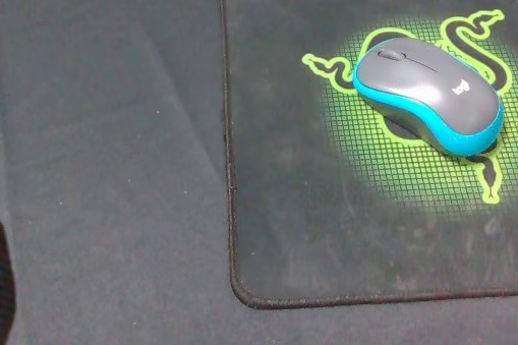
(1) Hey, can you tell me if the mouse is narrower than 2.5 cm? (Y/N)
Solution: N
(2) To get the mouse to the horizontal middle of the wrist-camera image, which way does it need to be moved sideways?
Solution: Left
